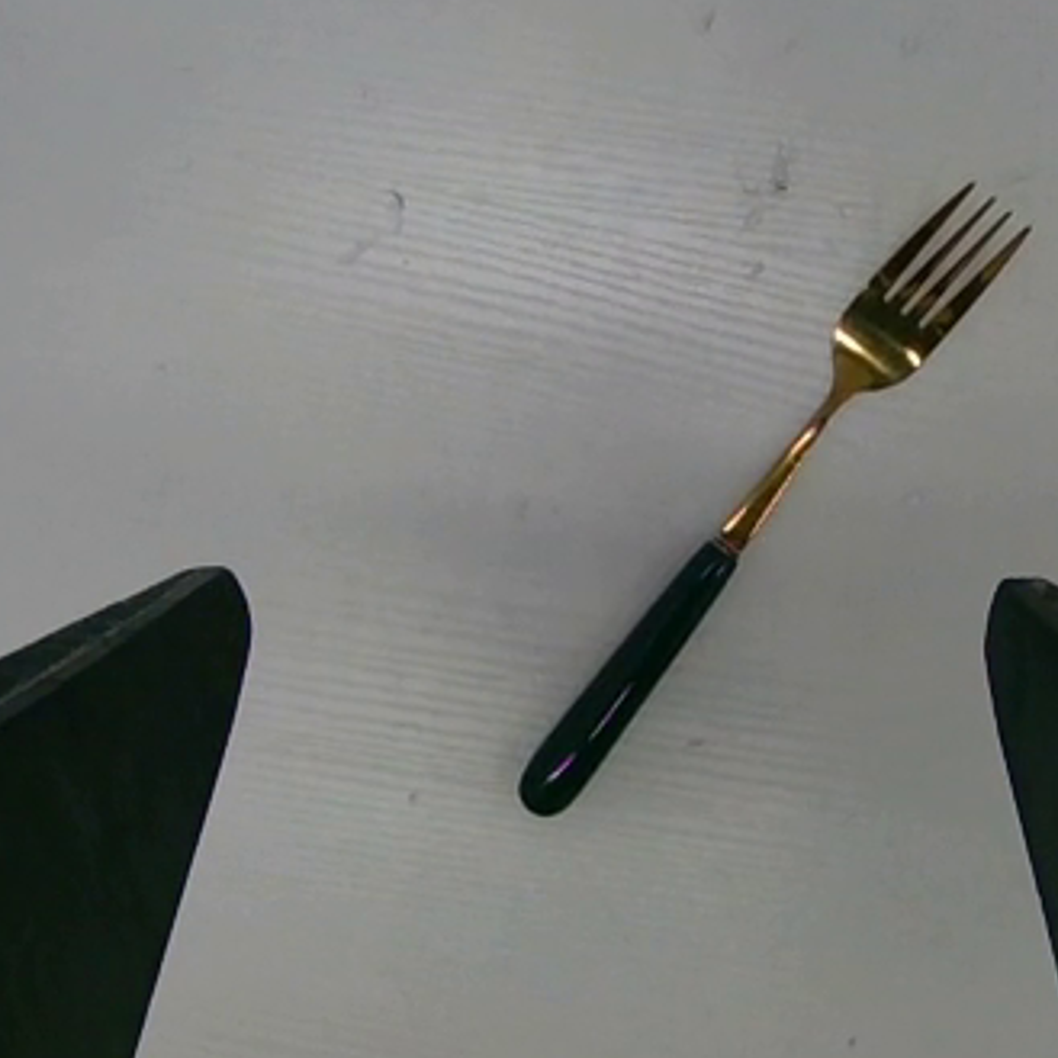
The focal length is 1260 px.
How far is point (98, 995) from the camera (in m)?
0.111
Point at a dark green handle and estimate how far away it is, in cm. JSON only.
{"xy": [586, 734], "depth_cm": 31.6}
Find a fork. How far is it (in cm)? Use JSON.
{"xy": [914, 300], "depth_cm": 31.6}
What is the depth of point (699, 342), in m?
0.316
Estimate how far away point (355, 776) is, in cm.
32.4
